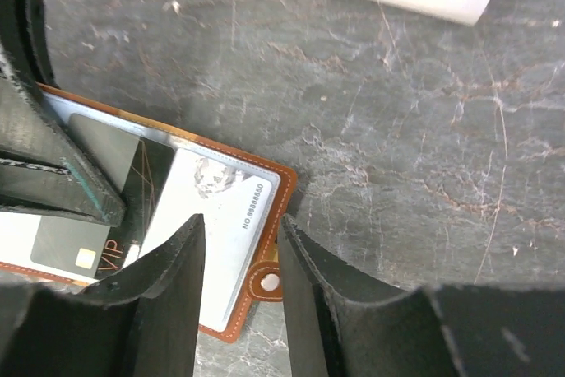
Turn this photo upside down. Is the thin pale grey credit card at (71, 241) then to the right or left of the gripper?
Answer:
right
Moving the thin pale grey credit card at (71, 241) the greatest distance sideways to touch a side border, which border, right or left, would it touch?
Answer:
right
